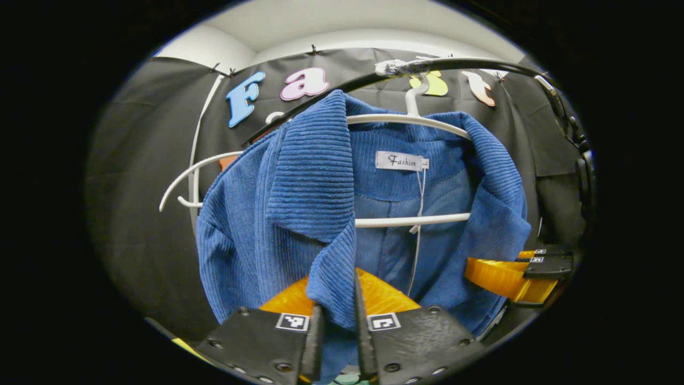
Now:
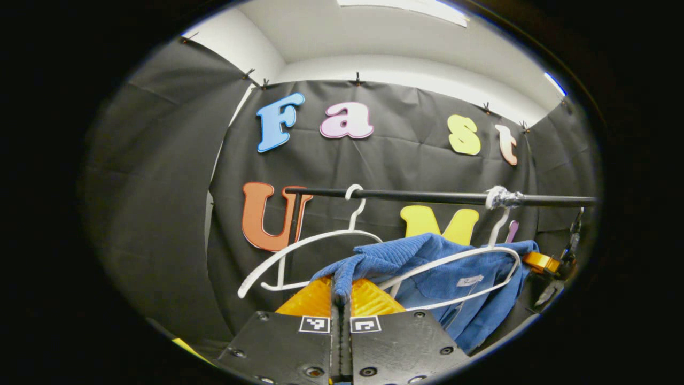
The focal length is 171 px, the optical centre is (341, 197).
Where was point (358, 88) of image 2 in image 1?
[315, 57]
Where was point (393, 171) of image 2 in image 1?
hidden
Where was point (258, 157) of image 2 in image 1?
[230, 132]
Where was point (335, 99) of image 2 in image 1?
[293, 69]
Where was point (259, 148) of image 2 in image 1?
[230, 124]
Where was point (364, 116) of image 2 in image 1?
[320, 76]
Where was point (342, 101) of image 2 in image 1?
[300, 69]
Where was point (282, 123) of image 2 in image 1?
[247, 98]
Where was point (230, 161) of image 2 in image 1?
[207, 141]
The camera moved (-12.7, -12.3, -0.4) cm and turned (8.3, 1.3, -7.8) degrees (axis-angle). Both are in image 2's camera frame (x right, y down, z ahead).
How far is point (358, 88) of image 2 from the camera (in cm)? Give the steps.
In image 1: (315, 57)
Lens distortion: too large to triangulate
Estimated depth ~ 68.9 cm
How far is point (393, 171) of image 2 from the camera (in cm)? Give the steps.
In image 1: hidden, so can't triangulate
Estimated depth ~ 60.1 cm
